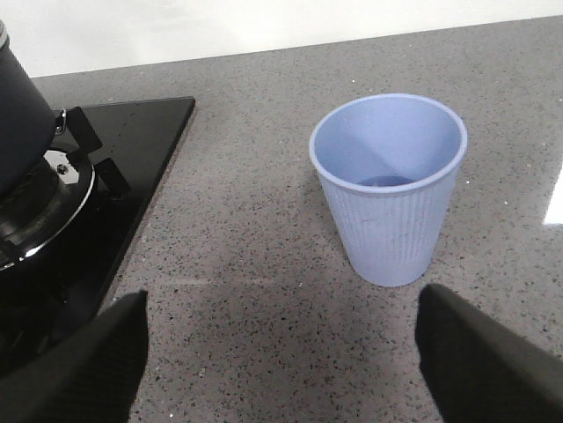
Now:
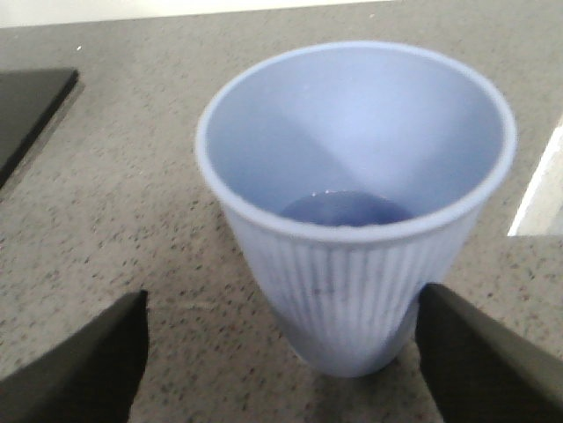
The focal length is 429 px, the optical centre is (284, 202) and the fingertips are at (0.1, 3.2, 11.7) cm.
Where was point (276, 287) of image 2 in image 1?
[343, 220]
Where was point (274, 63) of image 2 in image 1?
[348, 106]
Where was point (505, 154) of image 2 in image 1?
[462, 147]
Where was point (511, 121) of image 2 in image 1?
[465, 131]
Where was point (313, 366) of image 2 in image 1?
[371, 275]
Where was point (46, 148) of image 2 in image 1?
[181, 154]
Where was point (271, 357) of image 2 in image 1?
[345, 272]
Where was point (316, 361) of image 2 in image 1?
[369, 273]
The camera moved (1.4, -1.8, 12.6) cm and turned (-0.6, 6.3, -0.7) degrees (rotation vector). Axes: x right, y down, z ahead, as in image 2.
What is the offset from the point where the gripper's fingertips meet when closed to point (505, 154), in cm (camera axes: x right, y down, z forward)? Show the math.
Match in image 1: (462, 147)
Lens distortion: small
With the camera's turn undone = (462, 147) rotated by (0.6, -6.3, 0.7) degrees = (410, 146)
Parallax in x = 410 - 505 = -95 px
Pixels from centre = 410 - 284 = 126 px
Depth = (focal length * move right - pixels from centre * move ahead) / parallax = (429 * 1.4 - 126 * 12.6) / (-95) = (600.6 - 1587.6) / (-95) = -987 / (-95) = 10.4 cm
Right of the camera = (x - centre x) * depth / focal length = (505 - 284) * 10.4 / 429 = 5.4 cm
Down from the camera = (y - centre y) * depth / focal length = (154 - 202) * 10.4 / 429 = -1.2 cm
From the fingertips = (right, down, depth) - fingertips = (5.4, -1.2, 10.4) - (0.1, 3.2, 11.7) = (5.3, -4.4, -1.3) cm
Between the fingers? no
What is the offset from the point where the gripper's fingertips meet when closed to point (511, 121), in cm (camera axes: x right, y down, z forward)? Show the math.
Match in image 1: (465, 131)
Lens distortion: small
With the camera's turn undone = (465, 131) rotated by (0.6, -6.3, 0.7) degrees = (413, 131)
Parallax in x = 413 - 511 = -98 px
Pixels from centre = 413 - 284 = 129 px
Depth = (focal length * move right - pixels from centre * move ahead) / parallax = (429 * 1.4 - 129 * 12.6) / (-98) = (600.6 - 1625.4) / (-98) = -1024.8 / (-98) = 10.5 cm
Right of the camera = (x - centre x) * depth / focal length = (511 - 284) * 10.5 / 429 = 5.6 cm
Down from the camera = (y - centre y) * depth / focal length = (121 - 202) * 10.5 / 429 = -2.0 cm
From the fingertips = (right, down, depth) - fingertips = (5.6, -2.0, 10.5) - (0.1, 3.2, 11.7) = (5.5, -5.2, -1.2) cm
Between the fingers? no
